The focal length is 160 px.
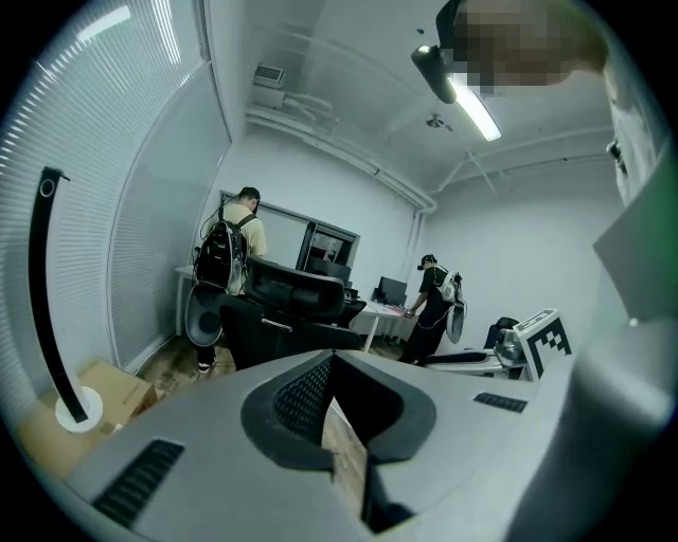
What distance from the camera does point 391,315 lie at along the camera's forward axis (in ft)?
6.959

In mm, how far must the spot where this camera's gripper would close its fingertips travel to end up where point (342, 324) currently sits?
1815

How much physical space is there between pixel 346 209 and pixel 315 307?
226.6 cm

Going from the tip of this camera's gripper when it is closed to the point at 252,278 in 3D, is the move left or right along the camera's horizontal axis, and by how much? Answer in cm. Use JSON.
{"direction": "left", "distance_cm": 28.2}

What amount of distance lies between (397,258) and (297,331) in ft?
9.164

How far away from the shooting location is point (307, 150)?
207.4cm

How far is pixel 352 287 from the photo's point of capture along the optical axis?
2610mm

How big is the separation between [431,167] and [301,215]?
2.589m

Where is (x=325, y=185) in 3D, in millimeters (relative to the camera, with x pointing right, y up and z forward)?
(-152, 1297, 2264)

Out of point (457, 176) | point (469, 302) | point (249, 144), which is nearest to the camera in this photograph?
point (249, 144)

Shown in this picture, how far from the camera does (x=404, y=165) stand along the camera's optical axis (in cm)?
258.0

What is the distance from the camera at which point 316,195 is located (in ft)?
7.341

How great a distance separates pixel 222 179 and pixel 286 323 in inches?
90.59

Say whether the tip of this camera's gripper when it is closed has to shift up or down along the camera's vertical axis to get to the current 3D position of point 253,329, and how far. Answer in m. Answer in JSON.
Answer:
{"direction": "down", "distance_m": 0.141}

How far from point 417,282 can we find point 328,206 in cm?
213.1

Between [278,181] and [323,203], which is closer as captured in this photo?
[278,181]

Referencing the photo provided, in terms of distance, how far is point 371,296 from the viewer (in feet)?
9.024

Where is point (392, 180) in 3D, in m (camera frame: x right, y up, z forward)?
(0.946, 1.512, 2.383)

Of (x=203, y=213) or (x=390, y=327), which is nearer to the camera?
(x=203, y=213)

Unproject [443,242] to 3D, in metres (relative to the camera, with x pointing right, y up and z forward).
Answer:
(1.990, 0.517, 2.616)

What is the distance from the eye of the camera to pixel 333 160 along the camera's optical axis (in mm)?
2233

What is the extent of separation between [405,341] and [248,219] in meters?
3.339

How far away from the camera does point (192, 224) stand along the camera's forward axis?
135.6cm

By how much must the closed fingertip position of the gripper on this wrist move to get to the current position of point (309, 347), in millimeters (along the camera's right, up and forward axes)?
(-90, -190, 363)

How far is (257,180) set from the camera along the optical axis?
191.4 cm

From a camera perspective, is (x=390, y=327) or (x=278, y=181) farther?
(x=390, y=327)

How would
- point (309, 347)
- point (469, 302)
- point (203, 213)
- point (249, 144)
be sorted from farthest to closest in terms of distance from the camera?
point (469, 302)
point (249, 144)
point (203, 213)
point (309, 347)
